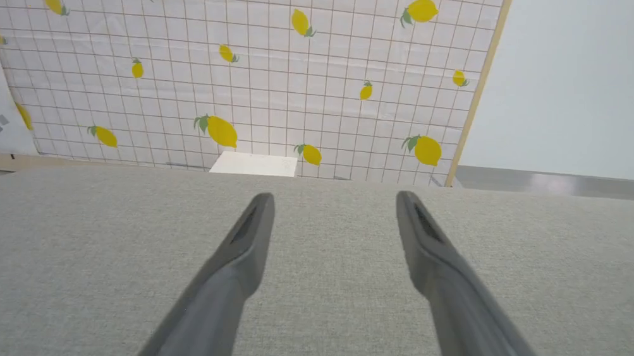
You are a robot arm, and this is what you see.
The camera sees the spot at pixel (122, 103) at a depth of 78.5 cm.
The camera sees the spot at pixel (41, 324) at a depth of 18.9 cm.
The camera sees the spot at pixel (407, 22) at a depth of 67.9 cm.
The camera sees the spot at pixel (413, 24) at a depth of 68.1 cm.
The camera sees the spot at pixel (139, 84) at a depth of 76.2 cm.
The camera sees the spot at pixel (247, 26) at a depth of 69.6 cm.
